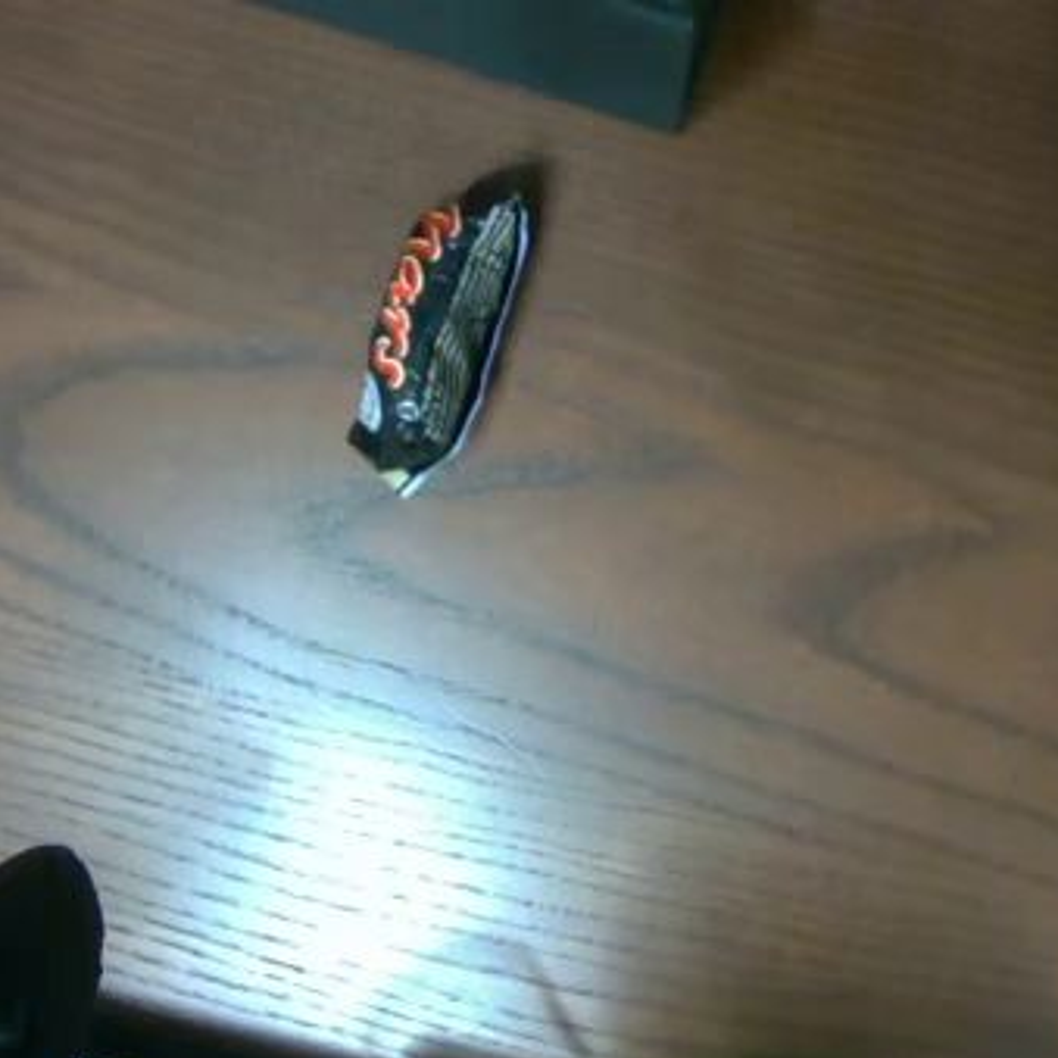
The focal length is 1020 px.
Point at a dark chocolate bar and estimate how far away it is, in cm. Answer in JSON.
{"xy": [450, 294], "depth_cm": 24.8}
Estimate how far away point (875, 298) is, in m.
0.269
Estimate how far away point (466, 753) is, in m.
0.288
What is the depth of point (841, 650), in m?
0.280
